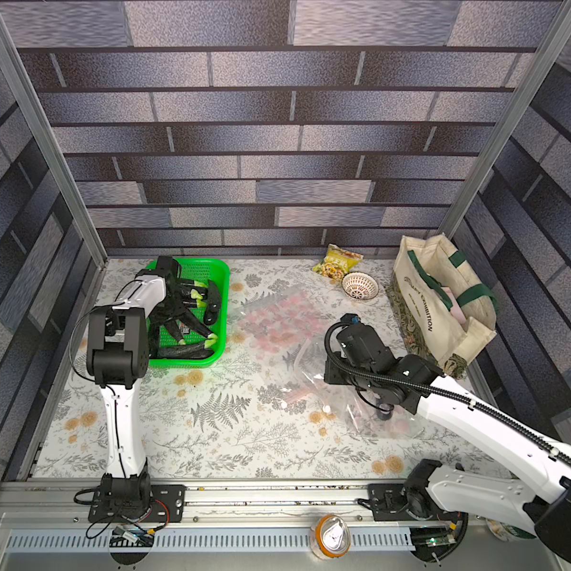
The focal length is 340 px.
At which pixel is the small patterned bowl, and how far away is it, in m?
(359, 284), 1.133 m
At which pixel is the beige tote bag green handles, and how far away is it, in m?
(455, 311), 0.911 m
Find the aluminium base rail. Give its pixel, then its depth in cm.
(255, 527), 74.3 cm
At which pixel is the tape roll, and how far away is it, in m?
(330, 536), 0.623 m
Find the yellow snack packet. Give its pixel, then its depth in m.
(337, 262), 1.162 m
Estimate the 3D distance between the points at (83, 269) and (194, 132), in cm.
60.2
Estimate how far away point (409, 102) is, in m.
0.88
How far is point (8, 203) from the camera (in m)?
0.79
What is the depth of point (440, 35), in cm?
76.8
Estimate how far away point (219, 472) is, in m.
0.80
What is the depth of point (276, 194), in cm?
108.3
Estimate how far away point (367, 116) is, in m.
0.91
